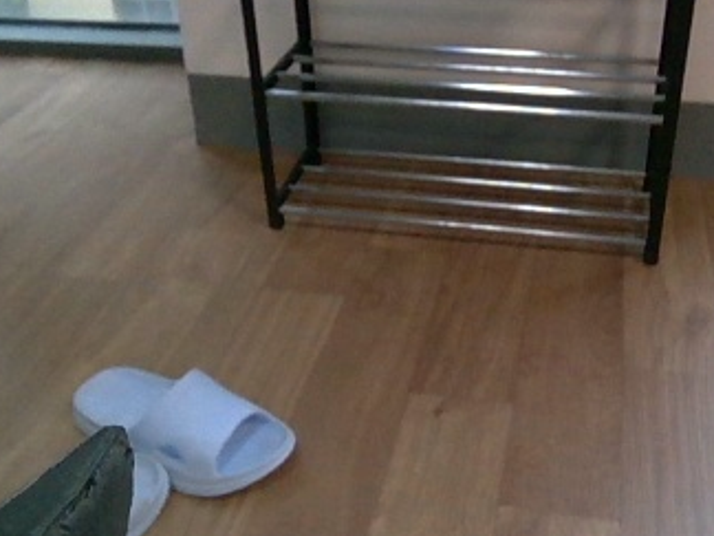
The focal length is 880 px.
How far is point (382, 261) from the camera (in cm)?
105.6
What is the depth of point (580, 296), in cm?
99.1
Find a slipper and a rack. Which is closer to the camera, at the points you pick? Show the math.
Slipper: at (217, 444), depth ≈ 74.7 cm
Rack: at (404, 190), depth ≈ 120.3 cm
Compare the depths: 74.7 < 120.3
Answer: slipper
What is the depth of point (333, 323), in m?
0.95
